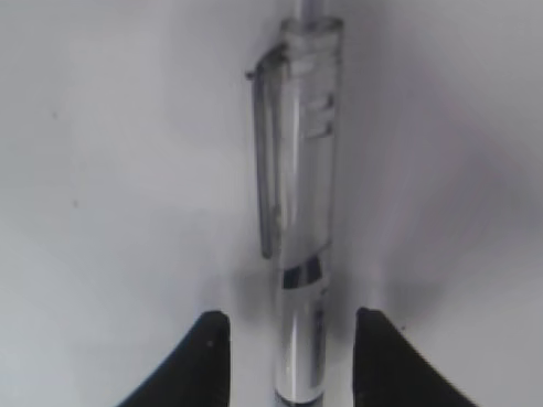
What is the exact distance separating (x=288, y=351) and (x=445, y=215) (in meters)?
0.044

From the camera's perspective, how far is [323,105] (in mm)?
93

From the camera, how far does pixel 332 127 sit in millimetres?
97

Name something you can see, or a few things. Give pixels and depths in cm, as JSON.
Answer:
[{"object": "pen", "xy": [302, 238], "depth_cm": 10.5}]

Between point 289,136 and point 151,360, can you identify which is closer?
point 289,136

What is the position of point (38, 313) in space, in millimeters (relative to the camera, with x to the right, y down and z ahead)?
(-53, 25, 125)

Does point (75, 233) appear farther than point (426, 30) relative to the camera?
Yes

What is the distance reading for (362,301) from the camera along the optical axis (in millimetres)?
120

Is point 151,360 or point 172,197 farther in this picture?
point 151,360

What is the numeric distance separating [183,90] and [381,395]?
0.064 m

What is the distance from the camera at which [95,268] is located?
4.68 inches

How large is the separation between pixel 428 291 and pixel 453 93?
44 mm

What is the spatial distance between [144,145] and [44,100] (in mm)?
19

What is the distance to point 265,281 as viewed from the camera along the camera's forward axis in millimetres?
118

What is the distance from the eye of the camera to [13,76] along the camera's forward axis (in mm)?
100

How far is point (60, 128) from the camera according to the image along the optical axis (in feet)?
0.342

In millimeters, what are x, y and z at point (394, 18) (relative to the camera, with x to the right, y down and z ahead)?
(21, -32, 93)

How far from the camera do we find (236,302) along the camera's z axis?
122mm
